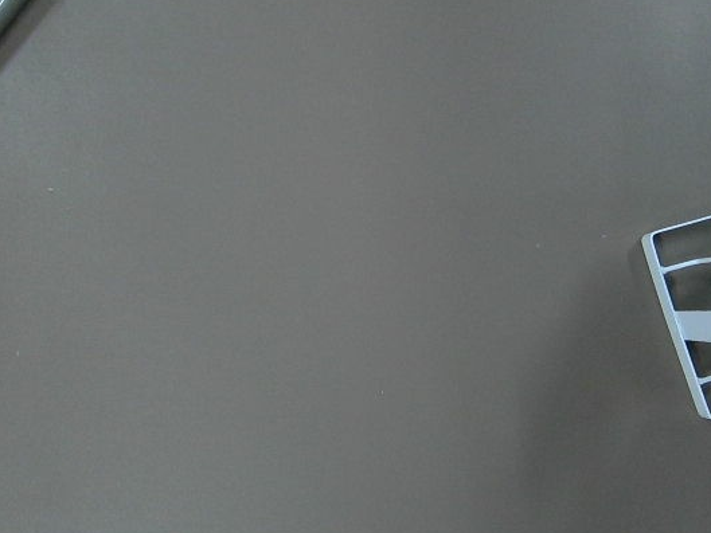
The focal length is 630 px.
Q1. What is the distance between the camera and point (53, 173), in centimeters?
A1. 44.2 cm

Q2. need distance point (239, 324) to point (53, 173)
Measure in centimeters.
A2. 16.9 cm

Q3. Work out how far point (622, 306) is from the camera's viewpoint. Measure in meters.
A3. 0.425 m

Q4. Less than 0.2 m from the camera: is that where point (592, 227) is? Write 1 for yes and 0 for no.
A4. 0

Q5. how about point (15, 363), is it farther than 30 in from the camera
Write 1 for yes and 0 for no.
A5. 0

